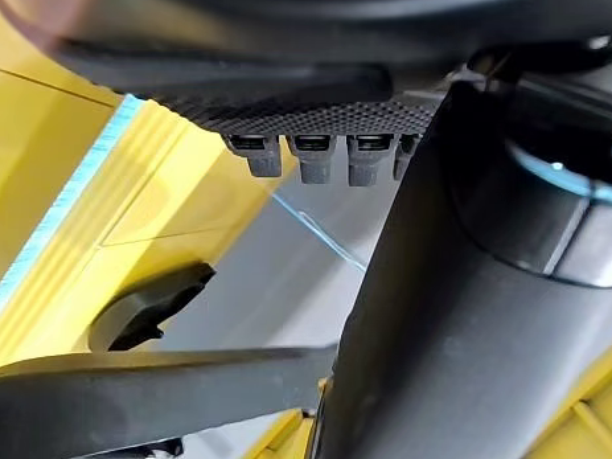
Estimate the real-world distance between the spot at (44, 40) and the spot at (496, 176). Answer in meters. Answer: 0.066 meters
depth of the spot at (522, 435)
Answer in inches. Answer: 2.5 inches
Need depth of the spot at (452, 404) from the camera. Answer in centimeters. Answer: 6.3 centimeters
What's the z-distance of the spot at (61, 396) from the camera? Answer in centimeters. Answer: 16.0 centimeters
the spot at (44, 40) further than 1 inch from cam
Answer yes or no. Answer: yes
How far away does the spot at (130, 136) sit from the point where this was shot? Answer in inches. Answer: 15.3 inches
